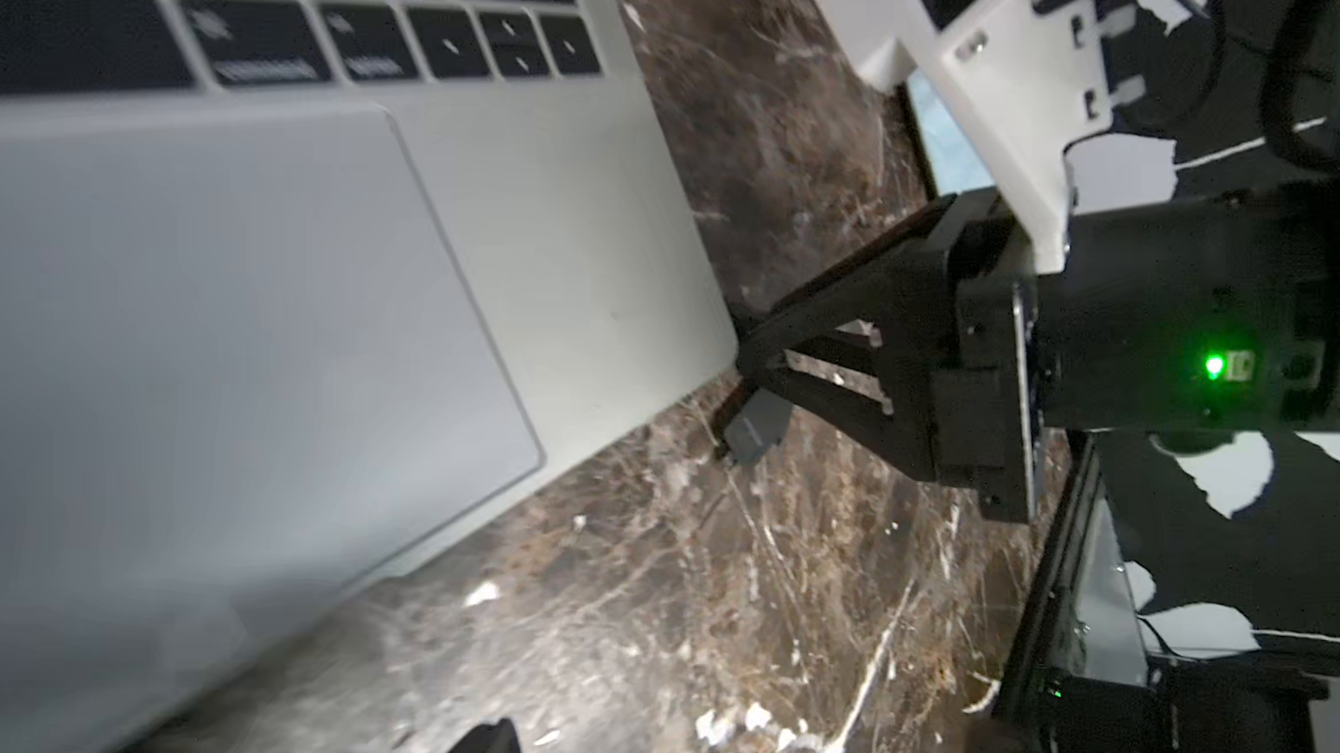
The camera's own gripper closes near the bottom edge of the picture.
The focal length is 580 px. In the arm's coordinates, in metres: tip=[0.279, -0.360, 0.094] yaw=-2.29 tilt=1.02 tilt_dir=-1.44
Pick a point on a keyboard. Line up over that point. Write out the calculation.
Keyboard: pixel (66, 3)
Spot straight below the gripper: (520, 681)
Gap right in the picture ≈ -0.094 m
Gap up in the picture ≈ 0.114 m
Picture right, in the arm's axes = (cos(yaw), sin(yaw)) = (cos(-2.29), sin(-2.29)) = (-0.659, -0.752)
Picture up, in the arm's axes = (-sin(yaw), cos(yaw)) = (0.752, -0.659)
Move = gap right × picture right + gap up × picture up = -0.094 × (-0.659, -0.752) + 0.114 × (0.752, -0.659) = (0.148, -0.004) m
New position = tip + move = (0.279, -0.360) + (0.148, -0.004) = (0.427, -0.364) m
Distance to move = √(0.148² + (-0.004)²) = 0.148 m
Lined up already (within 0.02 m)? 0.148 ≥ 0.02, so no
